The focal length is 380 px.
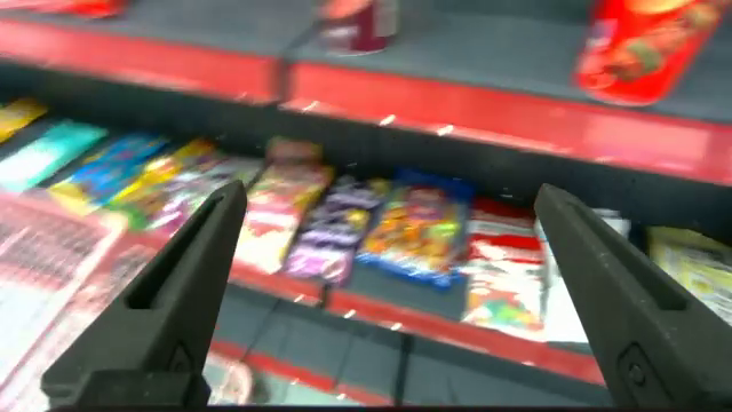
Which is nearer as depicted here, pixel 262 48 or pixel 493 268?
pixel 262 48

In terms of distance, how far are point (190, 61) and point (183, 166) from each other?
503 millimetres

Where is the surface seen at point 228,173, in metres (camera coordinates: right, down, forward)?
(-0.289, -0.085, 0.799)

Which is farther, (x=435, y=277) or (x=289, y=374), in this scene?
(x=289, y=374)

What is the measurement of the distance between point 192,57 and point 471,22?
277 mm

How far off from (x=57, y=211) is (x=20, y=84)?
649 millimetres

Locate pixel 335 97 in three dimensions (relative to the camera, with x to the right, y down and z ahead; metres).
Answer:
(-0.026, -0.102, 0.333)

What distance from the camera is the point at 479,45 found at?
13.63 inches

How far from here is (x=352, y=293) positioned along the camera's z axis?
0.629 m

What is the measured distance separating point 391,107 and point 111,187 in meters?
0.711

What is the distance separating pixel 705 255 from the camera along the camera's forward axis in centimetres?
64.4

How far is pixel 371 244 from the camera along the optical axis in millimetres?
651

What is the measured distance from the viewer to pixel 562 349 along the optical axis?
57.4cm

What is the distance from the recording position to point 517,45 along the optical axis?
1.135 feet

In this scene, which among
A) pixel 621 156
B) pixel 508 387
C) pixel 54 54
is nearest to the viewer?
pixel 621 156

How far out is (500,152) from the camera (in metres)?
0.682

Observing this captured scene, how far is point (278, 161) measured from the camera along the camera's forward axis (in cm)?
81.4
